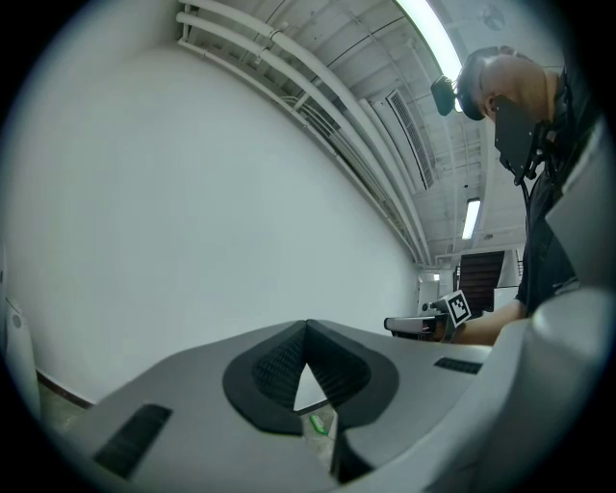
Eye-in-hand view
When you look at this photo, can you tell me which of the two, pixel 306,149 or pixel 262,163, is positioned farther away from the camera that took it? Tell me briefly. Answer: I'd go with pixel 306,149.
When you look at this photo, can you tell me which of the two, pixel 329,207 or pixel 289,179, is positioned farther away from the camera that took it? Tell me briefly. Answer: I'd go with pixel 329,207.
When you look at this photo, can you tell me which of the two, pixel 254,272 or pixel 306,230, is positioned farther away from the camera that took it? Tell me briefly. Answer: I'd go with pixel 306,230.
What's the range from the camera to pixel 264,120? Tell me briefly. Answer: Pixel 264,120 sits about 811mm away.
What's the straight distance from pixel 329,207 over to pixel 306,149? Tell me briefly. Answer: About 513mm, straight-line.
